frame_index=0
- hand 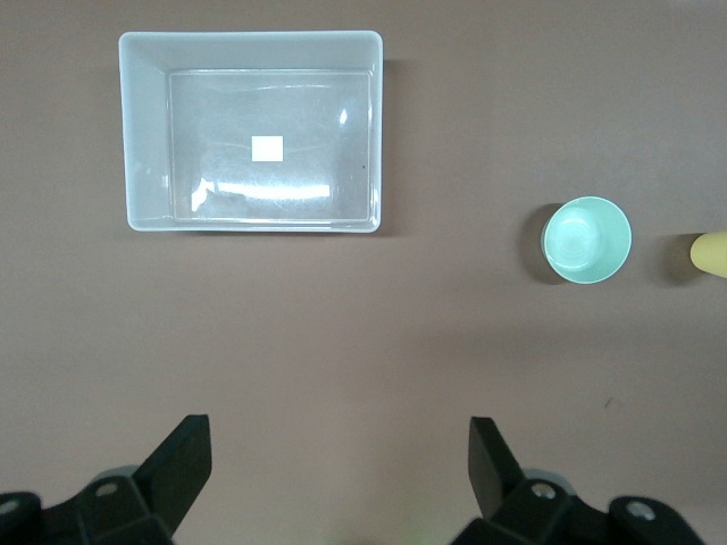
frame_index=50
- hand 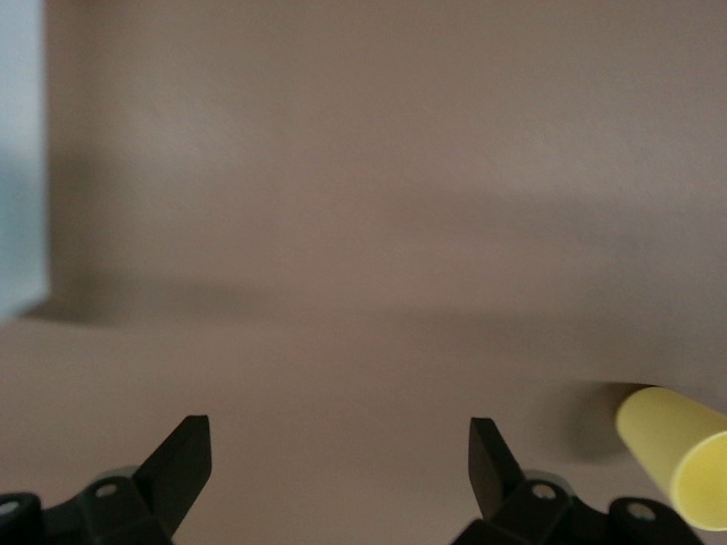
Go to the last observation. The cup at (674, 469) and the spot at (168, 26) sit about eighteen inches from each other.
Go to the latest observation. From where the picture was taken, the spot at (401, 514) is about fifteen inches away.
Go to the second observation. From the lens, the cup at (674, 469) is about eleven inches away.
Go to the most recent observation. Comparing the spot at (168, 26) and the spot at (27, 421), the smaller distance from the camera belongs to the spot at (168, 26).
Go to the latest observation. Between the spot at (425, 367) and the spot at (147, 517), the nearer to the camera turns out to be the spot at (147, 517).
